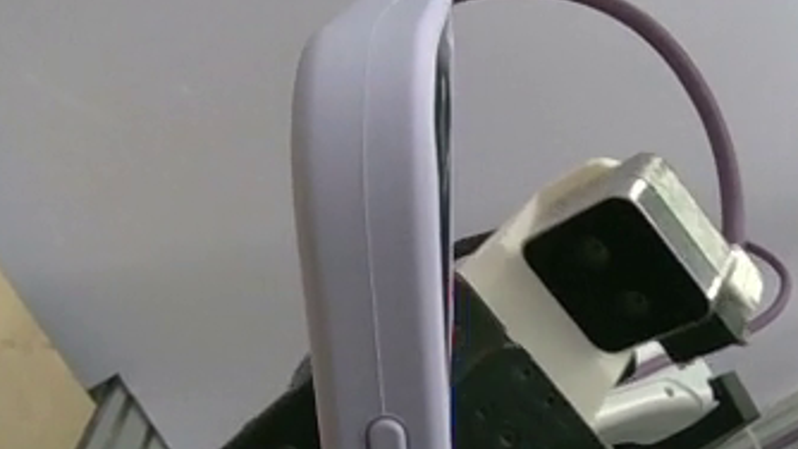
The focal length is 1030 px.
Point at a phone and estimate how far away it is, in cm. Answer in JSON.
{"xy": [373, 89], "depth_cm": 8.4}
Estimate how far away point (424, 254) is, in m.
0.087
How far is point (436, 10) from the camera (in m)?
0.091
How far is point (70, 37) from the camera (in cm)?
69.3
